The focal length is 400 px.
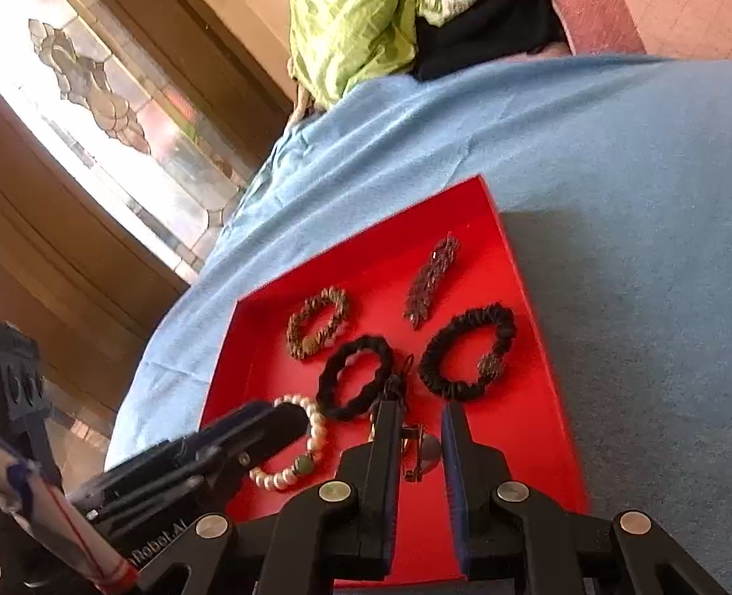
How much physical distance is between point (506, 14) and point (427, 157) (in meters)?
0.28

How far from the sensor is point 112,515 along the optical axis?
107 millimetres

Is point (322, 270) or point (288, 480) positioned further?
point (322, 270)

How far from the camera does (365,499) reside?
78 millimetres

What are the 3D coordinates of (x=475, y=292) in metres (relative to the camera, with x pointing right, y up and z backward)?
(0.066, 0.003, -0.236)

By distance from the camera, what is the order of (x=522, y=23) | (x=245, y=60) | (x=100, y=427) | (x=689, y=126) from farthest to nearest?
1. (x=245, y=60)
2. (x=100, y=427)
3. (x=522, y=23)
4. (x=689, y=126)

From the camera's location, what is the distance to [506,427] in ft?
0.56

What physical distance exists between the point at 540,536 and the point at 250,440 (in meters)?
0.13

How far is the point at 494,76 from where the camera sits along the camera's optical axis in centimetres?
39.6

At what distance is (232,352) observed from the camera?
0.32 m

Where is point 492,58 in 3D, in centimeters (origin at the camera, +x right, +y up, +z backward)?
(16.5, 33.7, -46.6)

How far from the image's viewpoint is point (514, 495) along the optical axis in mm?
71

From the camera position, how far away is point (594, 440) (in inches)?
5.54

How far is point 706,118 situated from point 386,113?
0.36m

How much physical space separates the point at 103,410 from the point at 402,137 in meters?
0.94

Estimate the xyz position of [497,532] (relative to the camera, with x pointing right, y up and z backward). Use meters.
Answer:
(0.025, -0.046, -0.066)

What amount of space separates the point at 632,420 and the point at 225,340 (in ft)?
0.96

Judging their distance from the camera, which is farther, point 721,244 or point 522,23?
point 522,23

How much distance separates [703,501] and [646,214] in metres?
0.17

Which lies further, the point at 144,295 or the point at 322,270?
the point at 144,295

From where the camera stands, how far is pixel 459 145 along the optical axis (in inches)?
14.30

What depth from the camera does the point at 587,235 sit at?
0.21 metres

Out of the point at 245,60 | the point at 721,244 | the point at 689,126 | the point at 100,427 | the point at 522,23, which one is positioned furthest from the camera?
the point at 245,60
